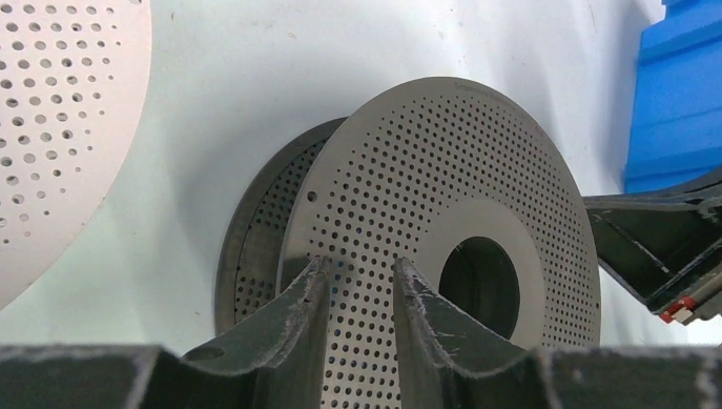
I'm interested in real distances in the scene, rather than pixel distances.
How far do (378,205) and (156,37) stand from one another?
12.2 centimetres

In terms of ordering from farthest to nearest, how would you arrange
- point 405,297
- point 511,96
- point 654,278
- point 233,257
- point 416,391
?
point 511,96, point 654,278, point 233,257, point 405,297, point 416,391

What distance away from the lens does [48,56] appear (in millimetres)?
115

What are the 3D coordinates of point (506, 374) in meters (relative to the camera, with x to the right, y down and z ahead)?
(0.013, 0.016, 0.041)

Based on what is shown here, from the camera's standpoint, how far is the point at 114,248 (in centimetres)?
17.6

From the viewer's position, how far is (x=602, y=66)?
16.92 inches

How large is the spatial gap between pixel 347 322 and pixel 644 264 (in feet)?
0.709

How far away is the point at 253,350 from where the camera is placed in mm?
75

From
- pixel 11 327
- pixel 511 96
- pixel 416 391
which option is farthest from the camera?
pixel 511 96

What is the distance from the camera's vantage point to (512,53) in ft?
1.137

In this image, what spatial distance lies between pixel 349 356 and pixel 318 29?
173mm

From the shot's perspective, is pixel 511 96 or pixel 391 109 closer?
pixel 391 109

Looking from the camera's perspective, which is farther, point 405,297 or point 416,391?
point 405,297

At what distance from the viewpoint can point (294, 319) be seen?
93 millimetres

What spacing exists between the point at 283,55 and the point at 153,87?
6.7cm

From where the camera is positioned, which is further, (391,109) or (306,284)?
(391,109)

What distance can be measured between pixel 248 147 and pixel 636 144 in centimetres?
38.6

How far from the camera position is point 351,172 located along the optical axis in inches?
6.52

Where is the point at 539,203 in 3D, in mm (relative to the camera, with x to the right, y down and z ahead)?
(92, -1, 230)

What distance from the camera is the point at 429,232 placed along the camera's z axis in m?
0.184

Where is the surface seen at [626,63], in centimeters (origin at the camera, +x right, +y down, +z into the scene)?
(27.3, -14.5, 46.1)

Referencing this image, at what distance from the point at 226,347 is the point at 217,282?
0.128 m

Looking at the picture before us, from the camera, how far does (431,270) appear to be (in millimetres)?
182
